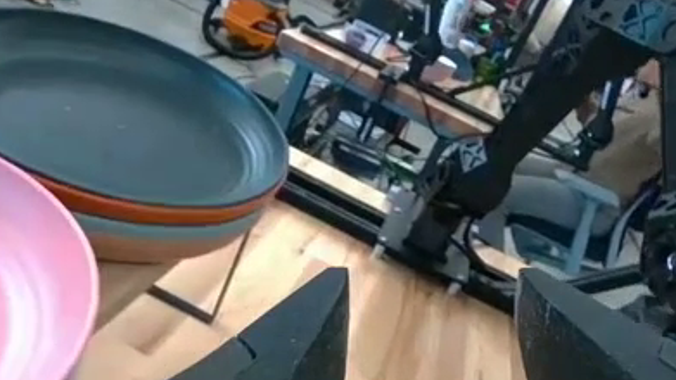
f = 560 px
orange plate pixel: column 178, row 215
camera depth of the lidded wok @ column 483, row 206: no lidded wok visible
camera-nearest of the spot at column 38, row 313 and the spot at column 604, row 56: the spot at column 38, row 313
